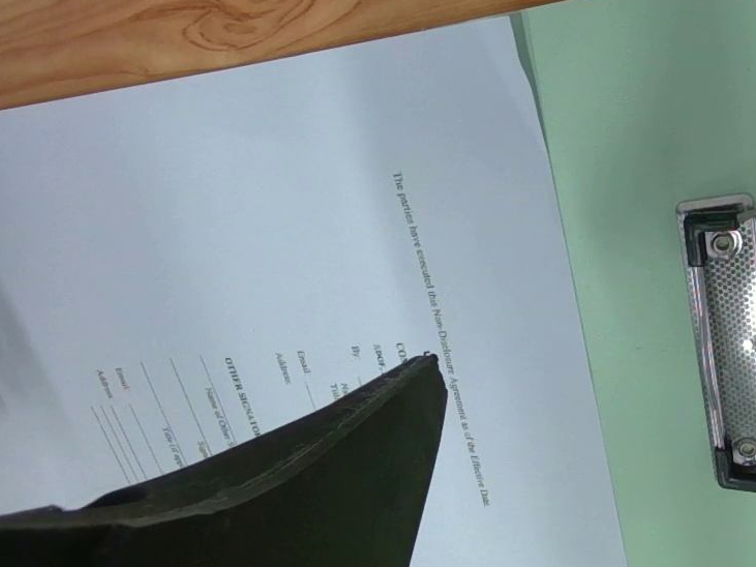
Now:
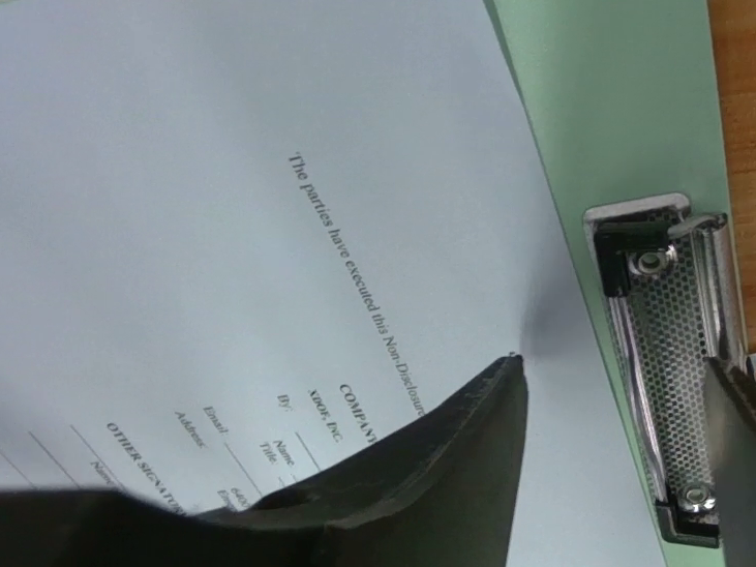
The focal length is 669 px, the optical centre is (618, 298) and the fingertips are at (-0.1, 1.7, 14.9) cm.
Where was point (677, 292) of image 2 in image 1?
[741, 269]
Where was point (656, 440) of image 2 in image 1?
[718, 392]
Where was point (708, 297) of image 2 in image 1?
out of view
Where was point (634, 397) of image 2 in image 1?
[699, 350]
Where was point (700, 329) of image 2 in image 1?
out of view
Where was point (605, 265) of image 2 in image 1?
[690, 245]
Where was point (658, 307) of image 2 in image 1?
[726, 281]
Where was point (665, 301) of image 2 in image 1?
[732, 276]
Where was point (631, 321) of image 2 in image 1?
[705, 289]
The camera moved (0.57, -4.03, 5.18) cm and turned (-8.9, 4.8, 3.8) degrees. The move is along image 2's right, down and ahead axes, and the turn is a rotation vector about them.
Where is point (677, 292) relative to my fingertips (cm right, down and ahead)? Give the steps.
Match in image 1: (741, 269)
Lens distortion: small
With the camera's turn undone = (741, 269) rotated by (8.9, -4.8, -3.8) degrees = (680, 158)
Shift in y = 158 - 292 = -134 px
Pixels from centre = 158 - 298 = -140 px
Depth = (focal length × move down - pixels from centre × move ahead) / shift = (669 × (-4.03) - (-140) × 5.18) / (-134) = (-2696.07 - (-725.2)) / (-134) = -1970.87 / (-134) = 14.7 cm
Right of the camera = (x - centre x) × depth / focal length = (677 - 618) × 14.7 / 669 = 1.3 cm
Down from the camera = (y - centre y) × depth / focal length = (292 - 298) × 14.7 / 669 = -0.1 cm
From the fingertips = (right, down, depth) - fingertips = (1.3, -0.1, 14.7) - (-0.1, 1.7, 14.9) = (1.4, -1.8, -0.2) cm
Would closing now pinch that exact spot? maybe
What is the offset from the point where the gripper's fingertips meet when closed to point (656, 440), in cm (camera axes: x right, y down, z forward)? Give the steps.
Match in image 1: (718, 392)
Lens distortion: small
With the camera's turn undone = (718, 392) rotated by (8.9, -4.8, -3.8) degrees = (663, 282)
Shift in y = 282 - 440 = -158 px
Pixels from centre = 282 - 298 = -16 px
Depth = (focal length × move down - pixels from centre × move ahead) / shift = (669 × (-4.03) - (-16) × 5.18) / (-158) = (-2696.07 - (-82.88)) / (-158) = -2613.19 / (-158) = 16.5 cm
Right of the camera = (x - centre x) × depth / focal length = (656 - 618) × 16.5 / 669 = 0.9 cm
Down from the camera = (y - centre y) × depth / focal length = (440 - 298) × 16.5 / 669 = 3.5 cm
From the fingertips = (right, down, depth) - fingertips = (0.9, 3.5, 16.5) - (-0.1, 1.7, 14.9) = (1.0, 1.8, 1.6) cm
Would closing now pinch that exact spot? no
